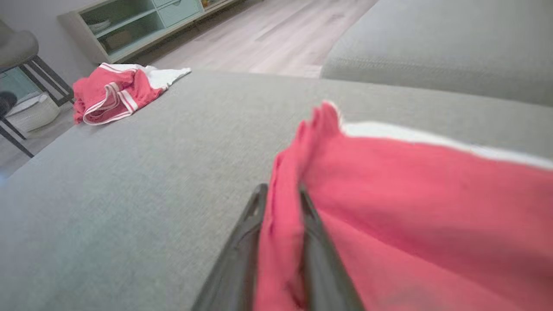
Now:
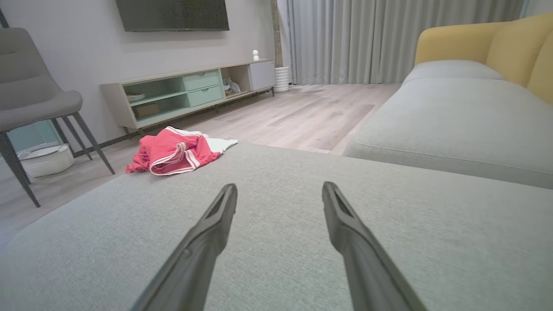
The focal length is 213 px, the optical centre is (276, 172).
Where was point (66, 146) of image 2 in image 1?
[46, 95]
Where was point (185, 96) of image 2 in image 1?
[155, 14]
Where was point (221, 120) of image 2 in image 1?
[203, 41]
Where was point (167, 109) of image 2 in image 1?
[140, 34]
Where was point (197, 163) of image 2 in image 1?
[134, 105]
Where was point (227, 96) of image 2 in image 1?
[205, 8]
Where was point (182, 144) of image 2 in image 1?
[112, 85]
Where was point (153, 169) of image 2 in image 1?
[88, 118]
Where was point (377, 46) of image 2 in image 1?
out of view
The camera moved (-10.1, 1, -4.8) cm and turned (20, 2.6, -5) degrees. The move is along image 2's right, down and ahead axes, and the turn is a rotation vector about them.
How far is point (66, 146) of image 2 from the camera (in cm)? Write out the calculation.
In image 1: (46, 95)
Lens distortion: too large to triangulate
Depth ~ 152.2 cm
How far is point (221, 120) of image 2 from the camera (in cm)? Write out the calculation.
In image 1: (203, 41)
Lens distortion: small
Without the rotation = (203, 41) rotated by (-20, -2.6, 5) degrees = (210, 122)
Parallax in x = 210 - 221 = -11 px
Pixels from centre = 210 - 276 = -66 px
Depth = (focal length * move right - pixels from centre * move ahead) / parallax = (213 * (-10.1) - (-66) * (-4.8)) / (-11) = (-2151.3 - 316.8) / (-11) = -2468.1 / (-11) = 224.4 cm
